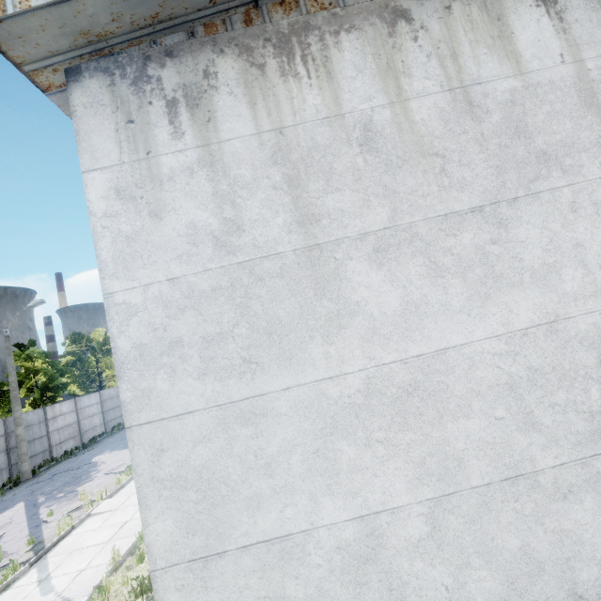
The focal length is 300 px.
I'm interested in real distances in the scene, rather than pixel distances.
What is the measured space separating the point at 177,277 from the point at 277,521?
260 cm

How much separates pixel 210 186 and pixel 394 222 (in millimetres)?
2021

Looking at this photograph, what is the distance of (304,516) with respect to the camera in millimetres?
2889

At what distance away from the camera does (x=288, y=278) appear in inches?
124

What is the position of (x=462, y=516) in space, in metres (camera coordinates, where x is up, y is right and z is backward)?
(-2.07, 1.56, -2.89)

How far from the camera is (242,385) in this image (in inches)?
119

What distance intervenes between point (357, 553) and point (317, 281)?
264 cm

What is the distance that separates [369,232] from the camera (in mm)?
3201

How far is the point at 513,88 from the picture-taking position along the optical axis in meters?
3.39

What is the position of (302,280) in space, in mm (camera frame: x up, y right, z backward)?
(211, 25, -3145)

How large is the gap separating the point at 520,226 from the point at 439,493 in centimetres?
286

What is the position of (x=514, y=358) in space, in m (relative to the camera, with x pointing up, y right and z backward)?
(-0.59, 2.17, -3.06)

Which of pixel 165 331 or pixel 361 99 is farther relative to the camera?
pixel 361 99

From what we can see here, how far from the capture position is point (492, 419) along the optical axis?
299 cm

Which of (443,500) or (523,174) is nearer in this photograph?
(443,500)

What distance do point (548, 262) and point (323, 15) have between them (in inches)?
148

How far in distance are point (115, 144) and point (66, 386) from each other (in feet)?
87.4

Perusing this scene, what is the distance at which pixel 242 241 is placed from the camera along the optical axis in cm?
319

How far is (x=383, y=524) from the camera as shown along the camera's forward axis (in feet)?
9.45

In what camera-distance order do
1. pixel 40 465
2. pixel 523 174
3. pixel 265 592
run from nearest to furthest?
pixel 265 592 → pixel 523 174 → pixel 40 465

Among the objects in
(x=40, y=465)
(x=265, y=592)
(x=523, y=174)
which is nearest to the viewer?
(x=265, y=592)

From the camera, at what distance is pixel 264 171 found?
3277mm
